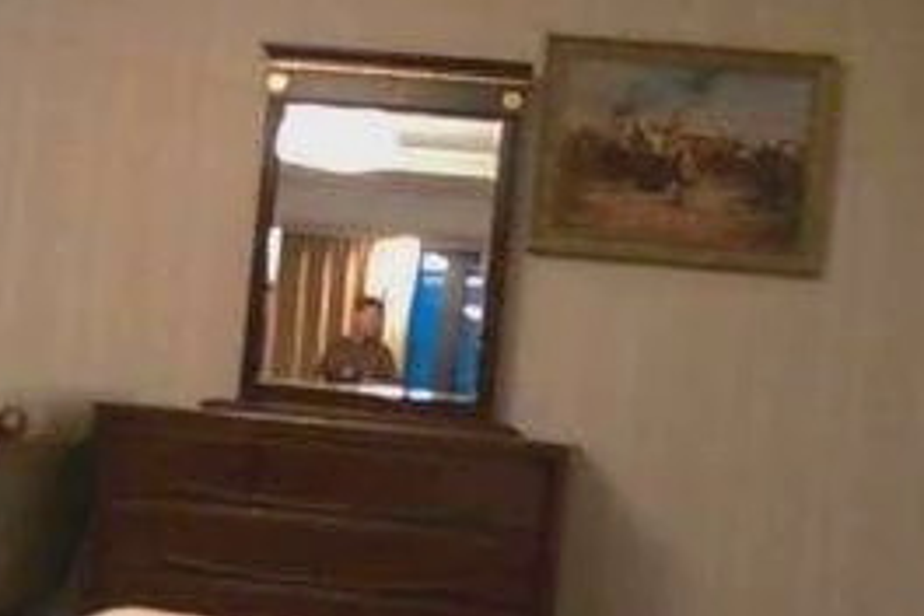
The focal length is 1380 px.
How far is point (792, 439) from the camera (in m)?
3.645
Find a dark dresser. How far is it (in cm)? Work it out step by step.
Location: (355, 530)
Opposite edges: (96, 502), (555, 553)
Size in the image = sqrt((555 - 96)^2 + (553 - 502)^2) = 462 px
Real size: about 109.0 cm
Distance = focal length * real size / size in the image = 1380 * 109.0 / 462 = 325.6 cm
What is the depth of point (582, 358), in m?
3.673
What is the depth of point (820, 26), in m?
3.663
